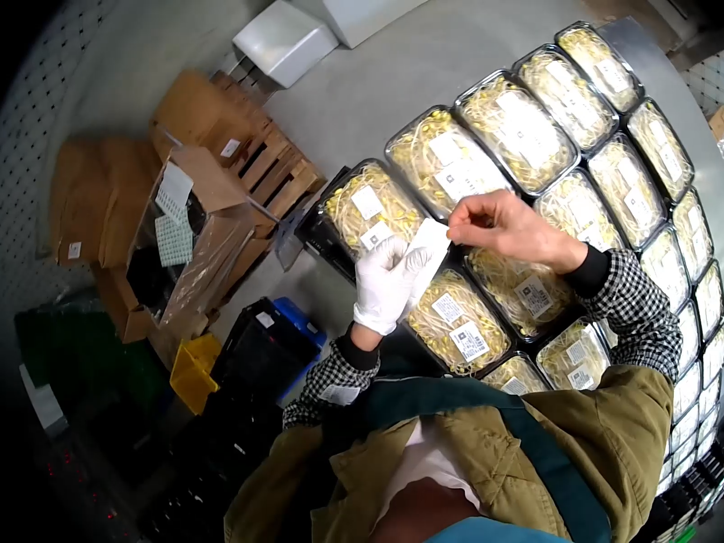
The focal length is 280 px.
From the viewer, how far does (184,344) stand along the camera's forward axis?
164.6cm

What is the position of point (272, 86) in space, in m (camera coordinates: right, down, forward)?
(-0.613, -1.173, 1.449)

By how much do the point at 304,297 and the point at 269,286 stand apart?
245 millimetres

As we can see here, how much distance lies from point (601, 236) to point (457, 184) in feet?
0.795

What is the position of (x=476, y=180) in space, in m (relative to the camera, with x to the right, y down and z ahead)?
(0.152, -0.124, 0.342)

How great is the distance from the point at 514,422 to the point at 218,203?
3.435ft

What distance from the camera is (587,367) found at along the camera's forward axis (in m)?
0.338

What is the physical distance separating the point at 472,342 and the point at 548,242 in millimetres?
213

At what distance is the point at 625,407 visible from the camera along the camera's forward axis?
147 mm

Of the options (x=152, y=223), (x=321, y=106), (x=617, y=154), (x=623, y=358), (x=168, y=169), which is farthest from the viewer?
(x=321, y=106)

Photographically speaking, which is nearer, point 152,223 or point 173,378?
point 152,223

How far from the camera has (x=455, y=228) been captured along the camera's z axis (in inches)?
11.10

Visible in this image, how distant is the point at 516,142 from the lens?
0.309 metres

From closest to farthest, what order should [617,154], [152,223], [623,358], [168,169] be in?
[623,358]
[617,154]
[168,169]
[152,223]

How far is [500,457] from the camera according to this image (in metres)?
0.162

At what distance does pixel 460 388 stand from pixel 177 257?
1126 mm

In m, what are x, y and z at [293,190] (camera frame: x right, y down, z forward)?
(-0.348, -0.398, 1.324)

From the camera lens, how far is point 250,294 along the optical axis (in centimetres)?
165.8

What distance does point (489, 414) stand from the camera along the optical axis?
235 mm

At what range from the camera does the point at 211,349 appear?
173.3 cm

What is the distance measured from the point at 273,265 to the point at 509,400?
1.529 metres

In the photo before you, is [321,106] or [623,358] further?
[321,106]

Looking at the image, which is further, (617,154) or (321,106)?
(321,106)
